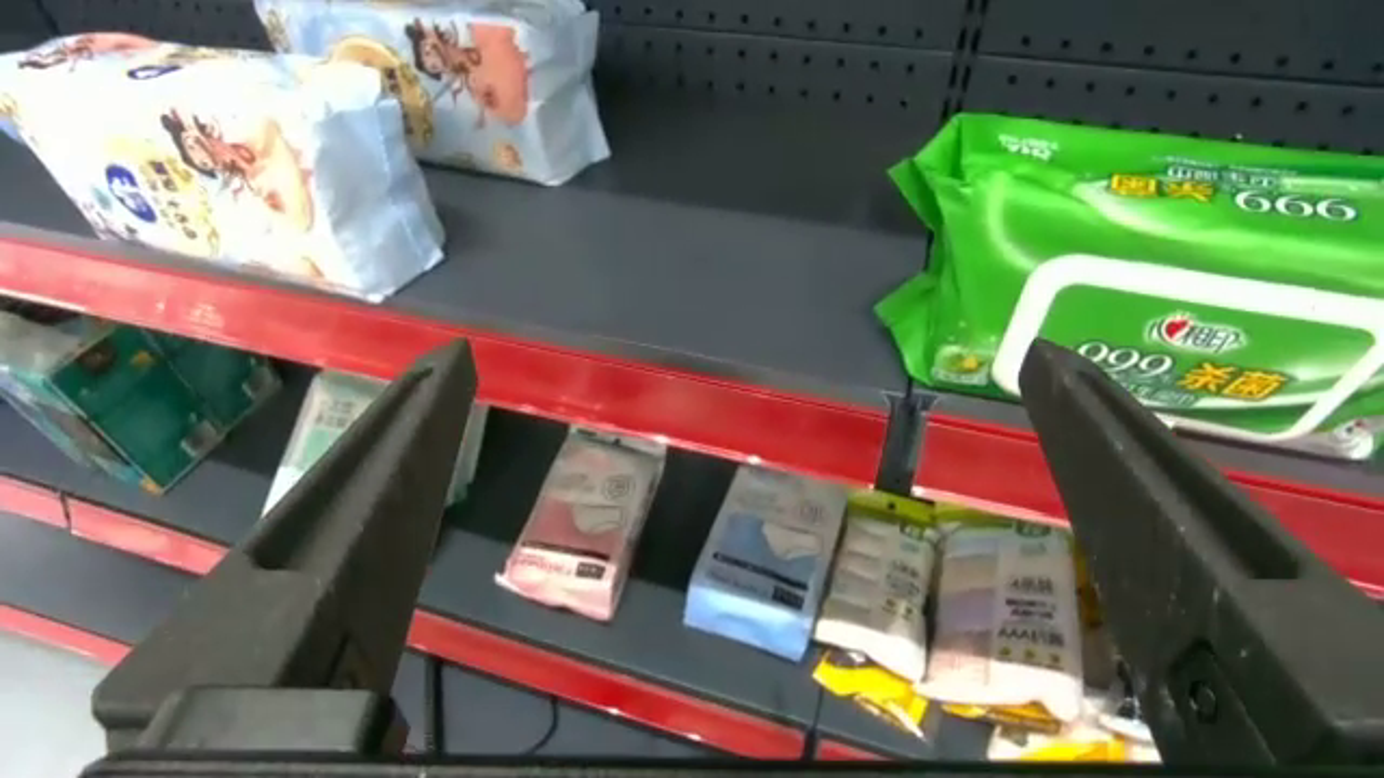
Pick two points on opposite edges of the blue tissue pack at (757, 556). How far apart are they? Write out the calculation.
Physical span ≈ 11.7 cm
Endpoints: (708, 542), (827, 576)
Span in the image = √((827 - 708)² + (576 - 542)²) = 124 px
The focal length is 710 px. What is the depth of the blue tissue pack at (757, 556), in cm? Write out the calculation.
Depth = focal length · physical span / span in the image = 710 · 11.7 / 124 = 67.0 cm
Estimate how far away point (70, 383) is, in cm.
70.2
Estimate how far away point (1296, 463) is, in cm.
28.0
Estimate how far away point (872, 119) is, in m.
0.53
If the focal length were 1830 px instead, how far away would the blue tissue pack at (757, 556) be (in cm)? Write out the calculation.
Depth = focal length · physical span / span in the image = 1830 · 11.7 / 124 = 172.7 cm
